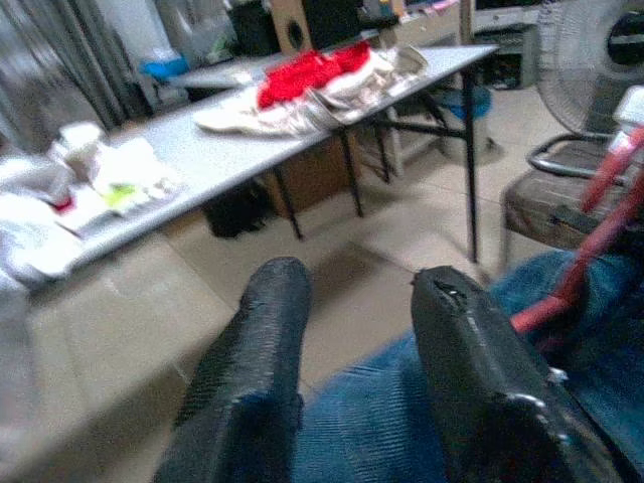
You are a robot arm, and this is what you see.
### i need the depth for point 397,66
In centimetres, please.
98.0 centimetres

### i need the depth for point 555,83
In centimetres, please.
96.6 centimetres

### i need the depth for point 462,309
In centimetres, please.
7.3 centimetres

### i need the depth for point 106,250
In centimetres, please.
60.6 centimetres

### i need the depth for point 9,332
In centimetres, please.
53.3 centimetres

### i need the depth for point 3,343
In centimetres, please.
52.9 centimetres

